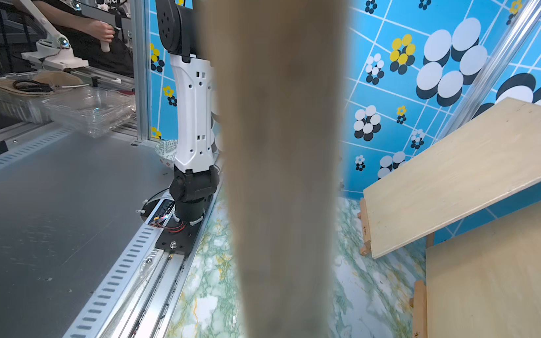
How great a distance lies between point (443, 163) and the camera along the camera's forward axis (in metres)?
0.550

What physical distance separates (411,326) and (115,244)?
0.632m

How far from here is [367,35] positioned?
1.960ft

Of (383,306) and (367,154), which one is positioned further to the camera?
(367,154)

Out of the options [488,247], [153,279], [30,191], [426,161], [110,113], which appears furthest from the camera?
[110,113]

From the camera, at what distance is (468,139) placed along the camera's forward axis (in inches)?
21.50

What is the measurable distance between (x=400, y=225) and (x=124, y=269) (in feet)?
1.910

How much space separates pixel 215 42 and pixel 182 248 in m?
0.474

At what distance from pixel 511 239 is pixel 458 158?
19.3 centimetres

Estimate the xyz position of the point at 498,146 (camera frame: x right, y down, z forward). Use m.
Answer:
(0.508, -0.046, 0.464)

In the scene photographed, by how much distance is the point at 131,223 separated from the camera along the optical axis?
47.9 centimetres

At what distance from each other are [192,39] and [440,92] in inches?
28.10

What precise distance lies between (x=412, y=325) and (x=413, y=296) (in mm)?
63

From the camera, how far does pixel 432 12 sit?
1.872 feet

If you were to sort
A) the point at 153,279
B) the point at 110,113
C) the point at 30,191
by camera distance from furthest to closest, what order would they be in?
the point at 110,113 → the point at 30,191 → the point at 153,279

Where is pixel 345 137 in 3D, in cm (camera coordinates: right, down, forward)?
(25.6, -9.7, 73.0)

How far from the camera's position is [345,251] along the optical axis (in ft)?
1.913

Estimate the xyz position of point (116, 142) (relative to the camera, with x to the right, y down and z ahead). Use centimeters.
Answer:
(-45.4, -7.2, 68.4)

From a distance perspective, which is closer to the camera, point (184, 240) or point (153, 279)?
point (153, 279)

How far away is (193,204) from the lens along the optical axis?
0.479 m

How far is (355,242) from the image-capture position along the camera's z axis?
0.621 meters

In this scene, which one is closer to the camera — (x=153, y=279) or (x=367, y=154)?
(x=153, y=279)

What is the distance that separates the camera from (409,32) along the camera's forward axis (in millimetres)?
591
